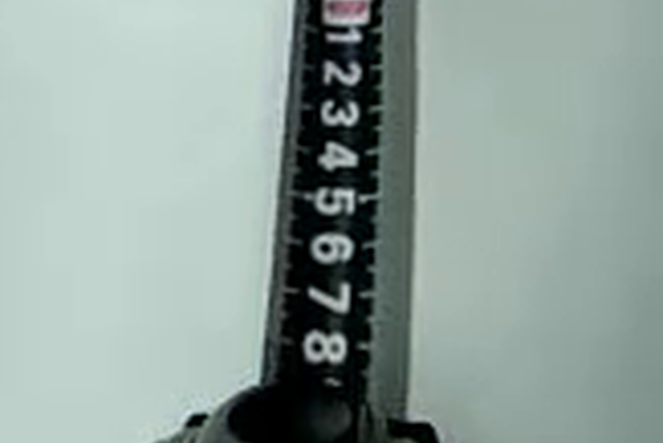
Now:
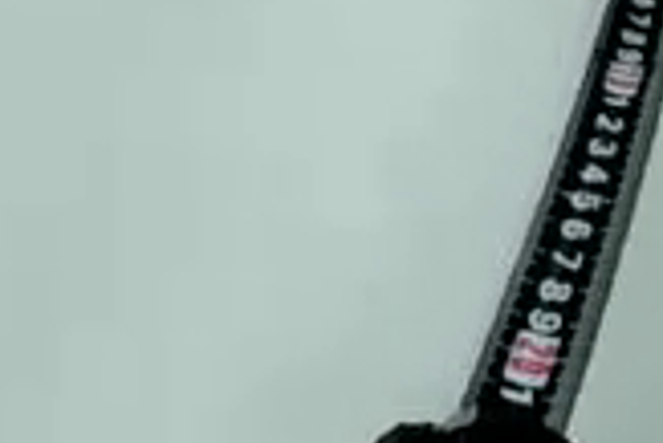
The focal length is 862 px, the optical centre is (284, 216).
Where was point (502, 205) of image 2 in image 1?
[265, 103]
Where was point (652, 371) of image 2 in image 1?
[489, 235]
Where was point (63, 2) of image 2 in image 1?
out of view
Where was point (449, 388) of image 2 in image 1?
[265, 335]
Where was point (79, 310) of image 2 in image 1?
out of view
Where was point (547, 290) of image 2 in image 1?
[334, 193]
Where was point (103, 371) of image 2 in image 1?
out of view
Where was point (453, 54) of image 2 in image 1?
out of view
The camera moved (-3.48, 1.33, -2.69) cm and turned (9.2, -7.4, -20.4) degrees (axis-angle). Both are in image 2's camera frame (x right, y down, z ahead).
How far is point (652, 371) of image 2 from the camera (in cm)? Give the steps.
Match in image 1: (489, 235)
Lens distortion: too large to triangulate
Depth by eye ≈ 20.4 cm
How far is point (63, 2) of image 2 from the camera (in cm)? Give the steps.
Match in image 1: out of view, so can't triangulate
Depth by eye ≈ 28.1 cm
